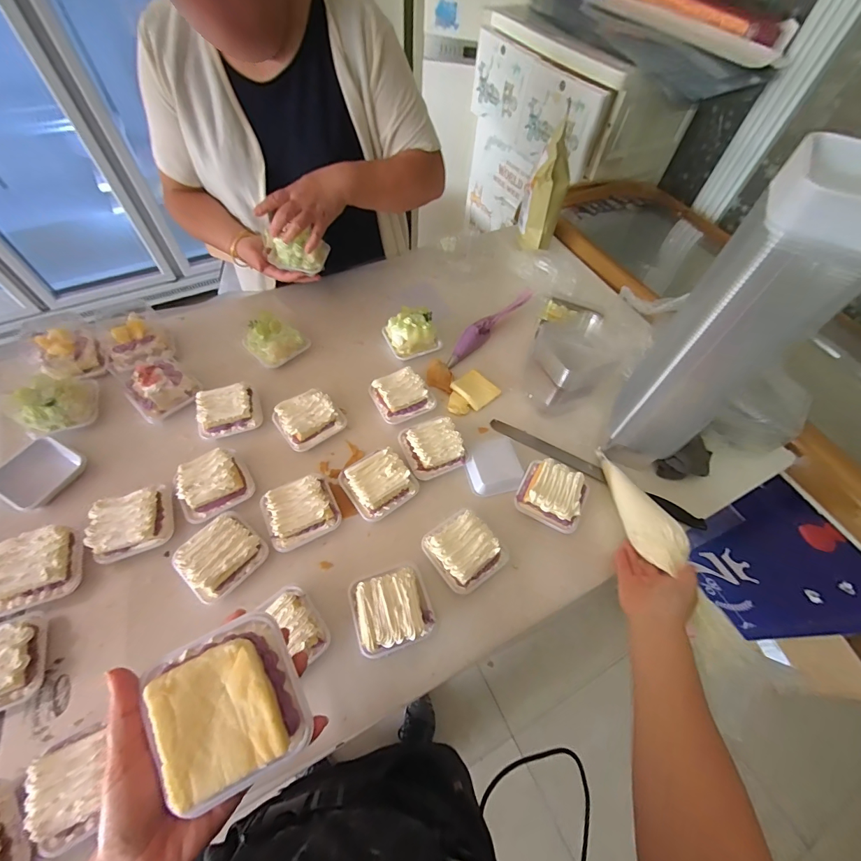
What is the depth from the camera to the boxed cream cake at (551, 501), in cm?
59.8
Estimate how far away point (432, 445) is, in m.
0.610
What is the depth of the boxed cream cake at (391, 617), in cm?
50.6
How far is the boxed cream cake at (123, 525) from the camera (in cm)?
53.9
